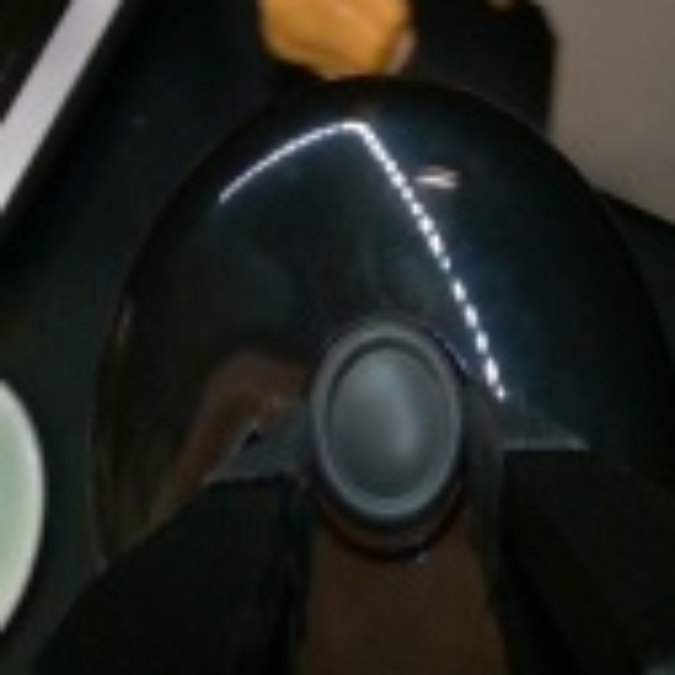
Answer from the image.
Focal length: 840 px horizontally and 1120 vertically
Query: The spot at x=99, y=618 or the spot at x=463, y=56: which one is farther away from the camera?
Result: the spot at x=463, y=56
Query: Okay, the spot at x=141, y=624 versus the spot at x=200, y=120: which one's closer to the camera?
Result: the spot at x=141, y=624
Query: How far does the spot at x=158, y=29 lie from the point of view of this shot? Use cm.
Result: 43.9 cm
Query: Camera-to-spot at x=243, y=88 range? Use cm.
Result: 41.9 cm
Query: If I'm looking through this camera, how far away is the spot at x=93, y=275? Use cm.
Result: 40.0 cm
